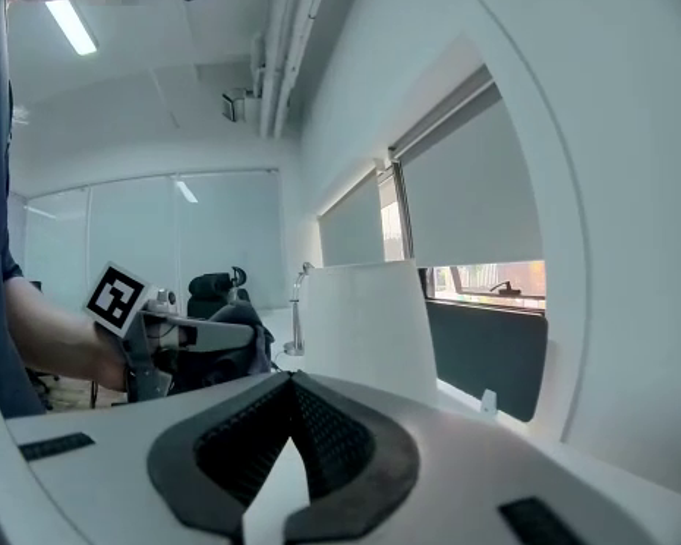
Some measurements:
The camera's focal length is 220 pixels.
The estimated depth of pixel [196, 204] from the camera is 212.0 centimeters.
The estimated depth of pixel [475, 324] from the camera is 54.9 centimeters.
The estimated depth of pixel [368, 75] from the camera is 93.7 centimeters.
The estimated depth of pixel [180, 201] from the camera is 204.2 centimeters.
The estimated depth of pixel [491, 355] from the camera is 49.4 centimeters.
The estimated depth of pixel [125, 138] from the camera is 167.4 centimeters.
